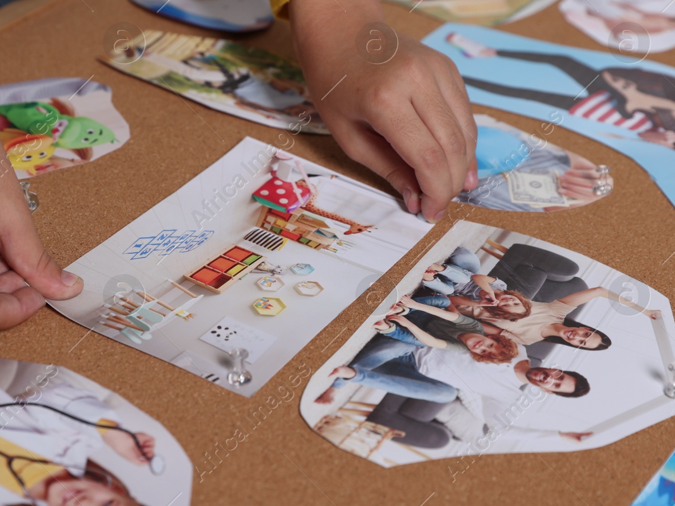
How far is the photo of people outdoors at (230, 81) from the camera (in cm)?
77.7
